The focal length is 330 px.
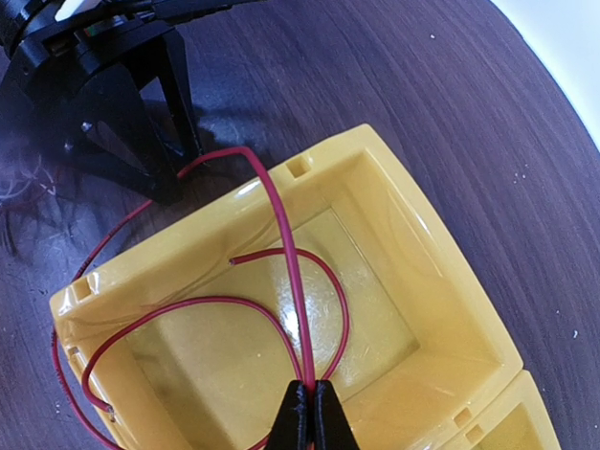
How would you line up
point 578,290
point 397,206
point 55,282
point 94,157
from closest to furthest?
point 397,206 → point 94,157 → point 55,282 → point 578,290

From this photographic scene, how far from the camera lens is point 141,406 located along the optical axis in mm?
132

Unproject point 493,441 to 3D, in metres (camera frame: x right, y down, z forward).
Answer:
(0.100, 0.113, 0.122)

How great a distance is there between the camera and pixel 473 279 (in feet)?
0.353

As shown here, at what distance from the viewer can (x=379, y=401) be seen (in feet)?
0.471

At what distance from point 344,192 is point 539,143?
0.208m

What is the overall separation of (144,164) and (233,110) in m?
0.082

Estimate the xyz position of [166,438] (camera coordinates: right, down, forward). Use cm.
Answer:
(-6.9, 11.1, 13.3)

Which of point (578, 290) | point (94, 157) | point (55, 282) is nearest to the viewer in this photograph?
point (94, 157)

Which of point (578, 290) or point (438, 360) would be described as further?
point (578, 290)

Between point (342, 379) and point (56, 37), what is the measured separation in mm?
208

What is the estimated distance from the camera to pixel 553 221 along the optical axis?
0.206 metres

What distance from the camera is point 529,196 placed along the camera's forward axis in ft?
0.683

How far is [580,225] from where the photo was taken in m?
0.208

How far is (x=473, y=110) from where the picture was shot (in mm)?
221

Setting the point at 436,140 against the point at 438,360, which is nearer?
the point at 438,360

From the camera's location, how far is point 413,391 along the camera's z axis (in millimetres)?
131

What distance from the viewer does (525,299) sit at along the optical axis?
18.9 cm

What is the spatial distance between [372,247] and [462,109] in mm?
147

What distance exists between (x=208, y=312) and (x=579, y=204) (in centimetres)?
30.9

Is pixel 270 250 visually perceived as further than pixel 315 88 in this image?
No

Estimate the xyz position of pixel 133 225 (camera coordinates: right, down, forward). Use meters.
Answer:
(-0.101, 0.000, 0.179)

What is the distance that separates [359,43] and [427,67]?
58 mm
